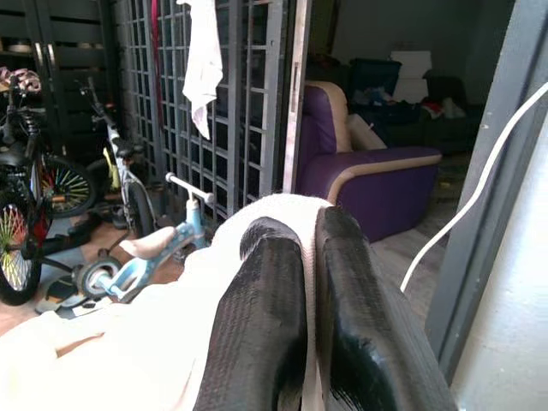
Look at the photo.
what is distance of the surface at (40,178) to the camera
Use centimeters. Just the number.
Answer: 151.1
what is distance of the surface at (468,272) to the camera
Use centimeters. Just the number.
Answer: 71.8
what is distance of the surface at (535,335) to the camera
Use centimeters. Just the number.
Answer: 68.2
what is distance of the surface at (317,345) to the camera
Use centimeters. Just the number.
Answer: 7.0
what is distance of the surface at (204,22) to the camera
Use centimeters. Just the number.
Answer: 108.1
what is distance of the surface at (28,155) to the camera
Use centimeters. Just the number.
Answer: 142.5
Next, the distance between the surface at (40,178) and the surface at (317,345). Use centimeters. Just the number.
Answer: 177.9
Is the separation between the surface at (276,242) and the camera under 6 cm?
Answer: no
